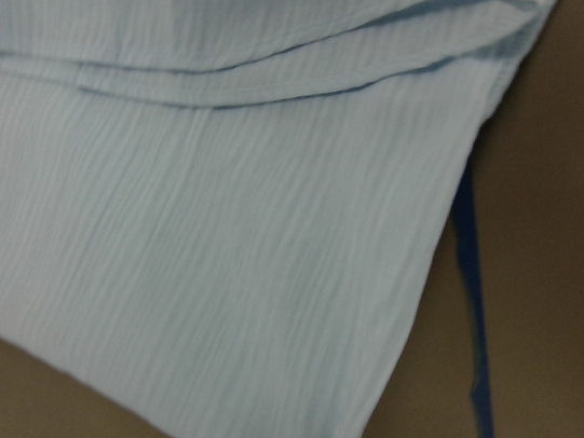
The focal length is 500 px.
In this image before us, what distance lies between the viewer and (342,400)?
19.3 cm

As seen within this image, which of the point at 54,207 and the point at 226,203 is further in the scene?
the point at 54,207

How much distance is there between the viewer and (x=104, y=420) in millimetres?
278

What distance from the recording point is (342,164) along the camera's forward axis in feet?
0.750

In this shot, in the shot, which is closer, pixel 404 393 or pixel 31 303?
pixel 404 393

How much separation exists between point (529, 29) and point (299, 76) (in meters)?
0.100

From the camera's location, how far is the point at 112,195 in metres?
0.263

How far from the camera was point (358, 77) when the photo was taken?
227 mm

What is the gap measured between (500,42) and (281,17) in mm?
97

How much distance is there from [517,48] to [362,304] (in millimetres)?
126

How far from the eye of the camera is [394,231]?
213 millimetres

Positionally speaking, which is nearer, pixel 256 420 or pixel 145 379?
pixel 256 420

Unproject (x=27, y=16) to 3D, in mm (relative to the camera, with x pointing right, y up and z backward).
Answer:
(-141, 108, -263)

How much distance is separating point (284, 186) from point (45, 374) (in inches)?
7.04

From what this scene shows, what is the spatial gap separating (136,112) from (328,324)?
148 millimetres

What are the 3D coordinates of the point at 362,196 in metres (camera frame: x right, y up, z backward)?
(0.031, 0.010, -0.222)

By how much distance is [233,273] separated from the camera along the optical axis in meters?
0.245

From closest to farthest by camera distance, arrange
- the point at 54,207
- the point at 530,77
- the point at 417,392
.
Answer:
1. the point at 530,77
2. the point at 417,392
3. the point at 54,207

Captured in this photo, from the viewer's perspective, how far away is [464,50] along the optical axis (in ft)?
0.698

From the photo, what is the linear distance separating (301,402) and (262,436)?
0.025m

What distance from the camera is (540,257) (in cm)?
21.9

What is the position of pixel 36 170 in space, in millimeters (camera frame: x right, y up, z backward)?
(-142, 27, -275)

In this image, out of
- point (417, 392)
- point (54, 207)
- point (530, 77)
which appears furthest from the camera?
point (54, 207)
